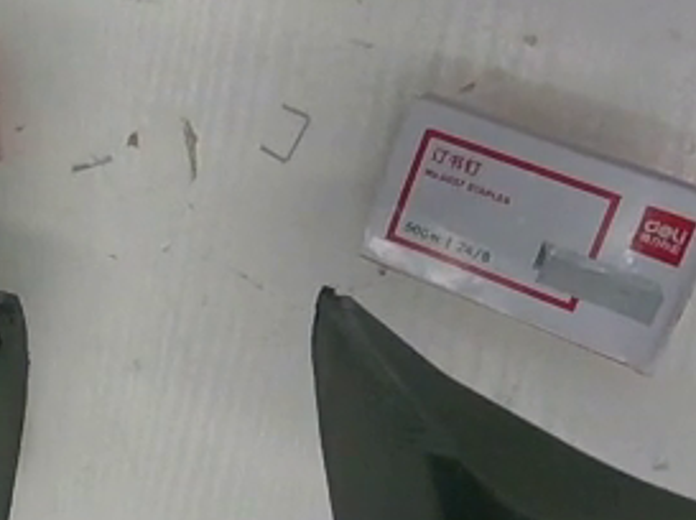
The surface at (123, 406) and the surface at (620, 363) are 0.13 m apart.
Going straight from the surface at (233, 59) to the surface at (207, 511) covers 0.12 m.
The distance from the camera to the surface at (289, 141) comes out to 0.24 m.
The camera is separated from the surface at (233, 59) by 0.24 m.
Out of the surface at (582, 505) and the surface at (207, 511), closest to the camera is the surface at (582, 505).
